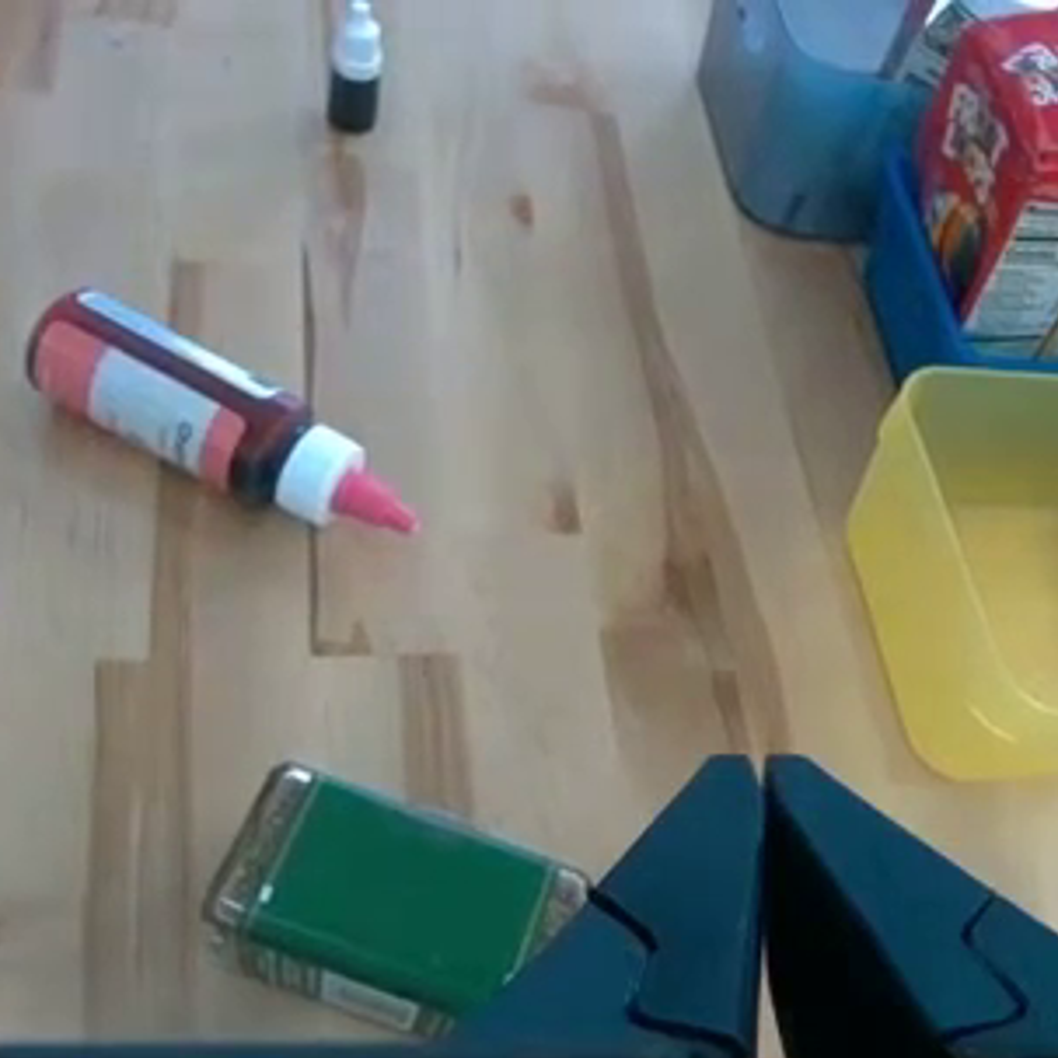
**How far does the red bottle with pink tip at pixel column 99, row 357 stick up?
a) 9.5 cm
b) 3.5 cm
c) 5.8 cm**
b) 3.5 cm

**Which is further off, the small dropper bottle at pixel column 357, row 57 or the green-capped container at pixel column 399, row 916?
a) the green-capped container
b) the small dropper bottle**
b) the small dropper bottle

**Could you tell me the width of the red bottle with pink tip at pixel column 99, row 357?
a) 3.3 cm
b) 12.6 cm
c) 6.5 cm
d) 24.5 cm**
a) 3.3 cm

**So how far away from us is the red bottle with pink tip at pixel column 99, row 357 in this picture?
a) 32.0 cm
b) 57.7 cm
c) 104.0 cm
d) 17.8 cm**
a) 32.0 cm

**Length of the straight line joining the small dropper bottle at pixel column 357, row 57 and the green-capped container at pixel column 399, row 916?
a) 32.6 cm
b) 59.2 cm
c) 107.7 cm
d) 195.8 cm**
a) 32.6 cm

